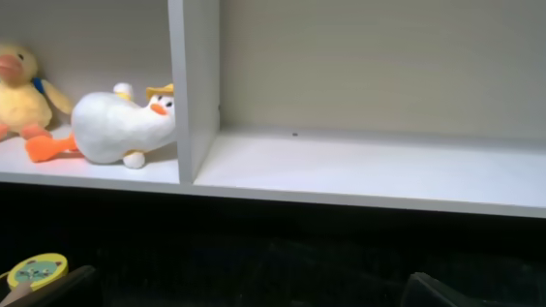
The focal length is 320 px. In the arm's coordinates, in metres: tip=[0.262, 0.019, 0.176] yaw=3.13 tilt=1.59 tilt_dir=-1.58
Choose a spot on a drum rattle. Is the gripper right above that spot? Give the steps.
Drum rattle: pixel (28, 274)
Where the gripper would land: below the picture
Gap right in the picture: about -0.216 m
Gap up in the picture: about 0.148 m
Picture right, in the arm's axes = (cos(yaw), sin(yaw)) = (cos(3.13), sin(3.13)) = (-1.000, 0.012)
Picture up, in the arm's axes = (-sin(yaw), cos(yaw)) = (-0.012, -1.000)
Move = gap right * picture right + gap up * picture up = -0.216 * (-1.000, 0.012) + 0.148 * (-0.012, -1.000) = (0.214, -0.151) m
Target = tip + move = (0.262, 0.019) + (0.214, -0.151) = (0.476, -0.132) m
Distance to move = sqrt(0.214^2 + (-0.151)^2) = 0.262 m
Lined up (within 0.02 m)? 0.262 >= 0.02, so no
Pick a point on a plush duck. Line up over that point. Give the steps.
Plush duck: pixel (12, 92)
Where the gripper would land: below the picture
Gap right in the picture: about -0.298 m
Gap up in the picture: about 0.308 m
Picture right, in the arm's axes = (cos(yaw), sin(yaw)) = (cos(3.13), sin(3.13)) = (-1.000, 0.012)
Picture up, in the arm's axes = (-sin(yaw), cos(yaw)) = (-0.012, -1.000)
Move = gap right * picture right + gap up * picture up = -0.298 * (-1.000, 0.012) + 0.308 * (-0.012, -1.000) = (0.294, -0.312) m
Target = tip + move = (0.262, 0.019) + (0.294, -0.312) = (0.556, -0.293) m
Distance to move = sqrt(0.294^2 + (-0.312)^2) = 0.429 m
Lined up before the move (within 0.02 m)? 0.429 >= 0.02, so no
